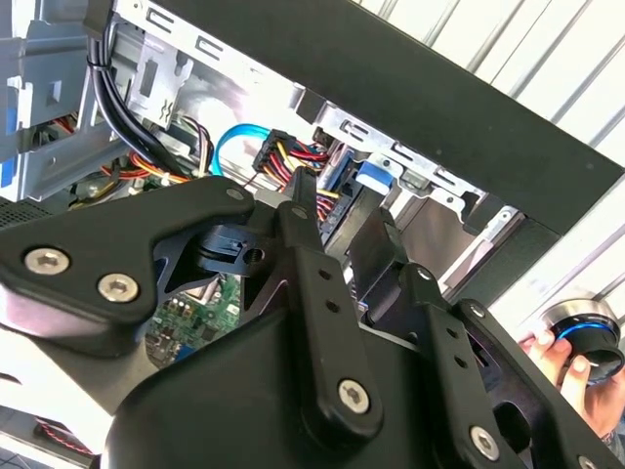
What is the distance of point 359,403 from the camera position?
64mm

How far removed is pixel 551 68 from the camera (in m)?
0.293

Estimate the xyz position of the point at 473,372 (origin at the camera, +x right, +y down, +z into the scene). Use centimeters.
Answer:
(3.6, 3.1, 8.5)

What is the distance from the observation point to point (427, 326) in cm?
9.6

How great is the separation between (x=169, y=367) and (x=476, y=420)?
56mm

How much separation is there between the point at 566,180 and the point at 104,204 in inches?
6.61

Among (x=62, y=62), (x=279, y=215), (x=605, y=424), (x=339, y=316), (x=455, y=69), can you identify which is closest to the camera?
(x=339, y=316)

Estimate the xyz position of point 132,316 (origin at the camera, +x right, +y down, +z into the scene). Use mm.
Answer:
(-30, 14, 64)

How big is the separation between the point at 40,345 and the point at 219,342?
29mm

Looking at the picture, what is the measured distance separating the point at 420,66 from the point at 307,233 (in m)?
0.084

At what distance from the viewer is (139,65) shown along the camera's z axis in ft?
0.894

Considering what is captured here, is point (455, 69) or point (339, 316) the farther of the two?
point (455, 69)

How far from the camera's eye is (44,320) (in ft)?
0.201

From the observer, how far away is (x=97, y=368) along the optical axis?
0.064 m

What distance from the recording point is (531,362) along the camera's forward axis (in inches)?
4.09

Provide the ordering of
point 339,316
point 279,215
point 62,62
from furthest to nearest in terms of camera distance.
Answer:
point 62,62 → point 279,215 → point 339,316

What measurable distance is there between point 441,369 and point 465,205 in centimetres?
12.0

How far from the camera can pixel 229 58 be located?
0.518 feet

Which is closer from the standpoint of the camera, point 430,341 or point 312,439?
point 312,439

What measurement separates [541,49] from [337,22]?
0.227m

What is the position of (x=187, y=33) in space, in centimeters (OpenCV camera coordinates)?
(-5.1, -8.1, 15.6)

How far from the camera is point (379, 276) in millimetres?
132
